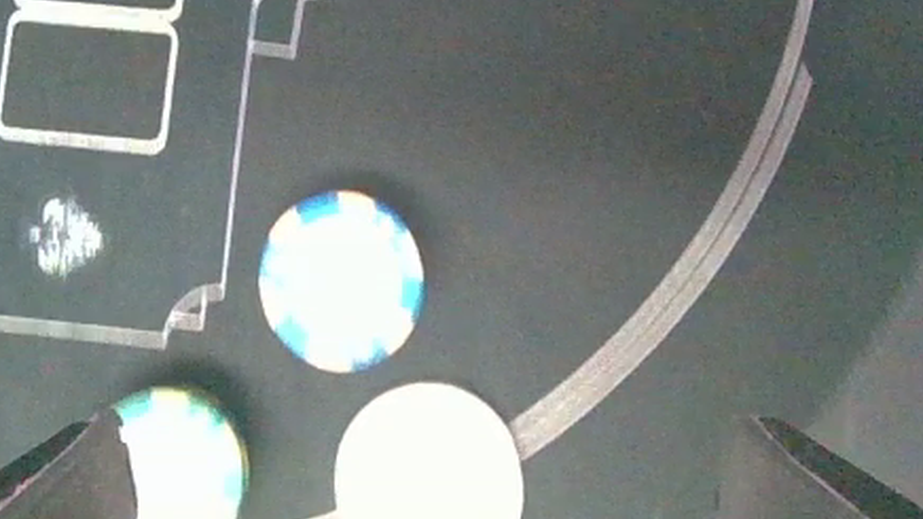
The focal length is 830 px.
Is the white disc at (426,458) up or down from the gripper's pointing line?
down
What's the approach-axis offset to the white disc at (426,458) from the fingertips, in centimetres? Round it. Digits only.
9
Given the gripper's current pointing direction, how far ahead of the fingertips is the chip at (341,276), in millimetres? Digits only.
100
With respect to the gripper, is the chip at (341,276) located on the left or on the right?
left
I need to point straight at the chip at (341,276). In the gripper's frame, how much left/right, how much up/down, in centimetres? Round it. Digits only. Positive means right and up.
[-2, -4]
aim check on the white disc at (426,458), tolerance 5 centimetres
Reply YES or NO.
NO.
